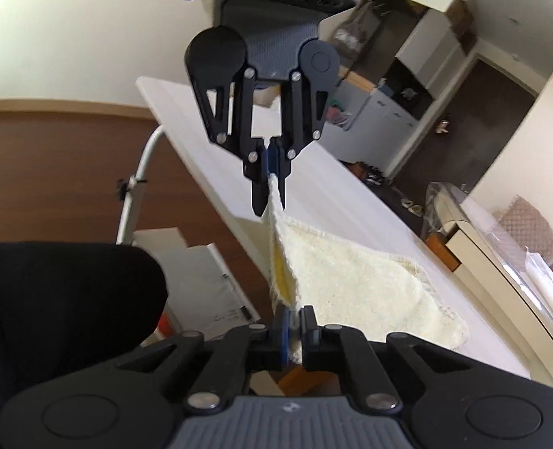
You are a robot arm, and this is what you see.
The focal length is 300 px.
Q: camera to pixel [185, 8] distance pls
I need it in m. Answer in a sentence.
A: Seen from the camera, pixel [185, 8] lies at a depth of 1.402 m.
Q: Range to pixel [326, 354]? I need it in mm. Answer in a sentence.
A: Pixel [326, 354] is at a depth of 92 mm.
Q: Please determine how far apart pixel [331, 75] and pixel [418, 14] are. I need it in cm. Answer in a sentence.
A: The segment joining pixel [331, 75] and pixel [418, 14] has a length of 265.5 cm.
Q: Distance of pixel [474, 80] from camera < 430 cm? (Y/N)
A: Y.
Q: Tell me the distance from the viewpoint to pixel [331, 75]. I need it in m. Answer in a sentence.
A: In camera coordinates, pixel [331, 75] has a depth of 0.223 m.
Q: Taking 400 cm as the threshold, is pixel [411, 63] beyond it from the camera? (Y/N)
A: N.
